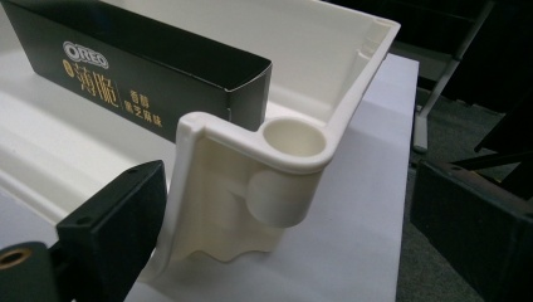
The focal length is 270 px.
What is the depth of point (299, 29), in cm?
22.6
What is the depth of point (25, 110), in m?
0.181
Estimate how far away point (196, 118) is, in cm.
6.5
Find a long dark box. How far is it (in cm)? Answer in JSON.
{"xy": [156, 72], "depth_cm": 14.8}
